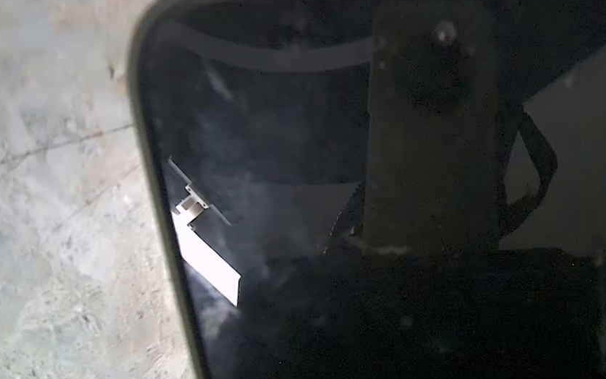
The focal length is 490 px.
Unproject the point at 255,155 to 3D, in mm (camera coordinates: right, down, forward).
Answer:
(-6, -4, 76)

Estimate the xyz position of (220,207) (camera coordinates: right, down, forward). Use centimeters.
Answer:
(-1.1, 0.3, 7.9)

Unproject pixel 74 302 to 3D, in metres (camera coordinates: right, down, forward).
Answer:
(-0.071, 0.036, 0.186)

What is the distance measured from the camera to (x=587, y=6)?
61mm

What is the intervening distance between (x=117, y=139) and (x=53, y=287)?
5.2 centimetres

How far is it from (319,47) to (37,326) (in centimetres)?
16.0

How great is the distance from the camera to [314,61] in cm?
7.3

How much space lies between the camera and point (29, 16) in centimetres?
18.2

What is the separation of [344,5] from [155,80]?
0.095 ft

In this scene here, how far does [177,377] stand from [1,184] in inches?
3.20

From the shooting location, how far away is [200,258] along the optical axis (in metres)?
0.081

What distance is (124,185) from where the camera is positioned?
0.579 feet

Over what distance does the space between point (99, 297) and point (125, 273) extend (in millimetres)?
12

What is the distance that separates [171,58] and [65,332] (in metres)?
0.139

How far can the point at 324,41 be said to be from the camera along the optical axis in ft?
0.236

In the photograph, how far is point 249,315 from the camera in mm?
80

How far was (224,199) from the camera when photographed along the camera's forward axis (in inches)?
3.09

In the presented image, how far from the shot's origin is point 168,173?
8.0 cm
